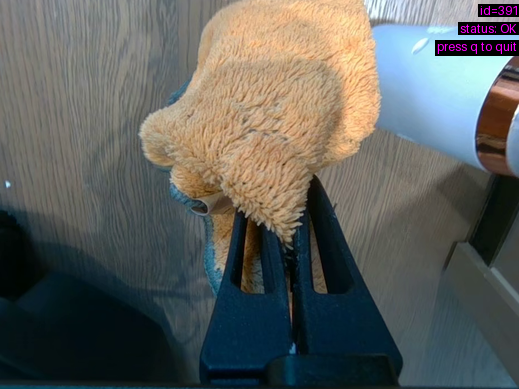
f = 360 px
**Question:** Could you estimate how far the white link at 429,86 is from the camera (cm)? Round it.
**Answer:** 20

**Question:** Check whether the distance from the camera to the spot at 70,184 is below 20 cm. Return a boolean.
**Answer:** false

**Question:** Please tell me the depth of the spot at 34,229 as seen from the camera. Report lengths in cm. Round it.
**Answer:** 47

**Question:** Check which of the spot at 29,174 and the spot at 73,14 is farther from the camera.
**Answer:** spot at 29,174

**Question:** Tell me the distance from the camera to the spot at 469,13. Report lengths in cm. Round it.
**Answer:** 36

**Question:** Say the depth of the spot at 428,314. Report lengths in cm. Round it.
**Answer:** 54

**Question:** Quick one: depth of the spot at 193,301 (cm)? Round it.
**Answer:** 52

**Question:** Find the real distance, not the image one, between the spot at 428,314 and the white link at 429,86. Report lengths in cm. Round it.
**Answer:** 44

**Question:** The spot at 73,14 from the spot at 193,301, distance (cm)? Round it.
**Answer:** 39

